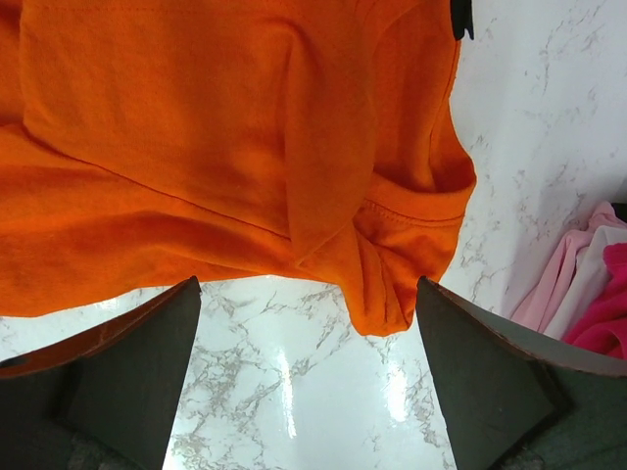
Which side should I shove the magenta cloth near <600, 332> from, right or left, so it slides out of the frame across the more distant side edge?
right
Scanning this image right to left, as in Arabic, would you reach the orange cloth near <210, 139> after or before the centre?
after
